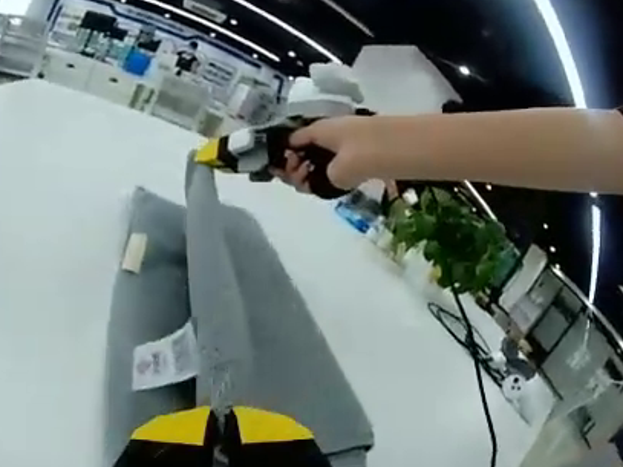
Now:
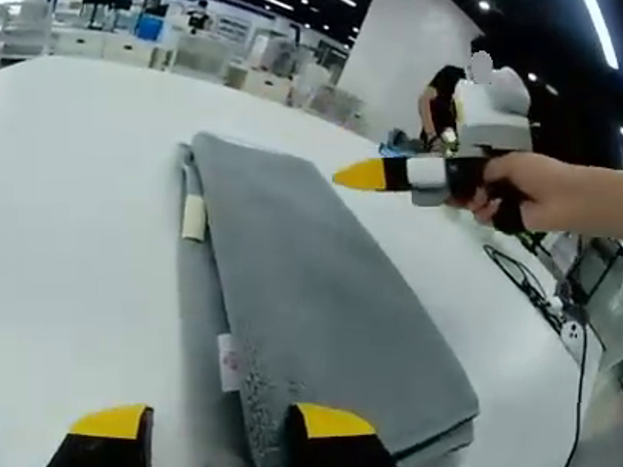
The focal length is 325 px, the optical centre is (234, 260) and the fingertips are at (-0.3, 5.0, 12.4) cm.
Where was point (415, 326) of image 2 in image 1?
[316, 363]
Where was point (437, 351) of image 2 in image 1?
[334, 385]
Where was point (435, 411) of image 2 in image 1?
[327, 434]
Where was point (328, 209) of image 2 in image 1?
[259, 255]
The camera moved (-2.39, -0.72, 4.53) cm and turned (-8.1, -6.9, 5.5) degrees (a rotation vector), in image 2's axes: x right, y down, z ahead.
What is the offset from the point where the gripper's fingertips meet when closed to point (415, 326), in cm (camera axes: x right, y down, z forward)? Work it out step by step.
Match in image 1: (316, 363)
Lens distortion: too large to triangulate
Depth ≈ 18.6 cm
Right of the camera ≈ 11.9 cm
Down from the camera ≈ 4.4 cm
From the fingertips = (right, down, depth) - fingertips = (11.9, 4.4, 18.6) - (-0.3, 5.0, 12.4) = (12.2, -0.6, 6.2) cm
Is that point where the fingertips would close? no
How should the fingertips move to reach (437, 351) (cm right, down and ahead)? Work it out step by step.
Match in image 1: (334, 385)
Lens distortion: too large to triangulate
Depth ≈ 17.3 cm
Right of the camera ≈ 13.1 cm
Down from the camera ≈ 5.9 cm
From the fingertips = (right, down, depth) - fingertips = (13.1, 5.9, 17.3) - (-0.3, 5.0, 12.4) = (13.4, 0.9, 4.9) cm
Is that point where the fingertips would close? no
